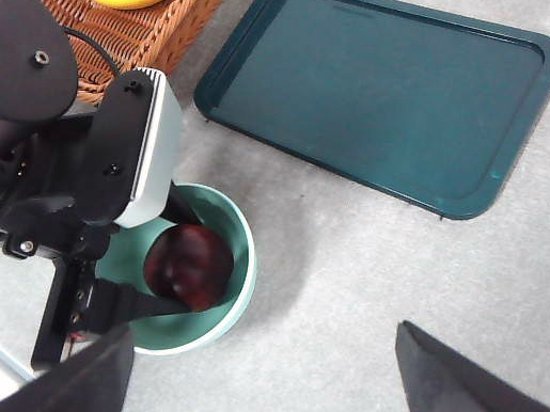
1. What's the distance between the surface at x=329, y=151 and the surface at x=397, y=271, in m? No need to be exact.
0.11
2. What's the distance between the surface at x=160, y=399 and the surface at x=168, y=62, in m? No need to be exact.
0.29
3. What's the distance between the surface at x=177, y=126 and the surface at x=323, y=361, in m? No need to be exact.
0.19
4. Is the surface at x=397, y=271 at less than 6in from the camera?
no
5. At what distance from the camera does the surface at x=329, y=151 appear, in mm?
386
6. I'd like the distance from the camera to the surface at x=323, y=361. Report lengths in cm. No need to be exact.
33
